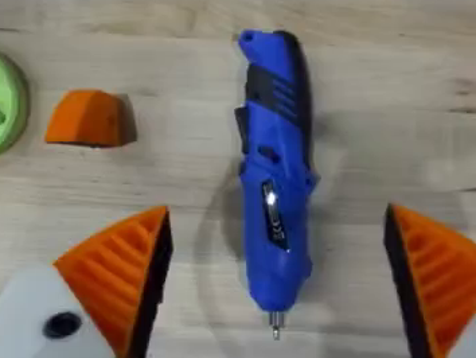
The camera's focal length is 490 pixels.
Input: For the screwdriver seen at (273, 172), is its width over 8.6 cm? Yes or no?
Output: no
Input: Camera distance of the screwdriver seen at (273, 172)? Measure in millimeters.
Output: 345
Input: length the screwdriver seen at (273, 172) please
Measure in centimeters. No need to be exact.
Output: 20
